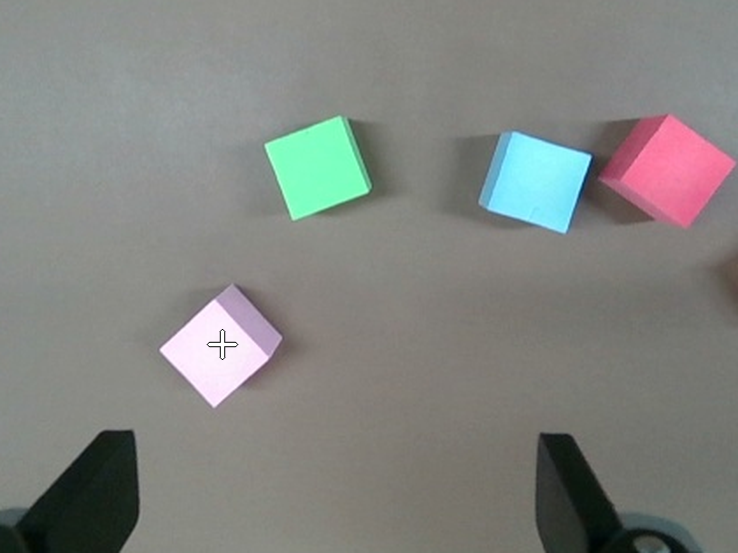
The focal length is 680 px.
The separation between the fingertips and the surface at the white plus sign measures 0.37m.
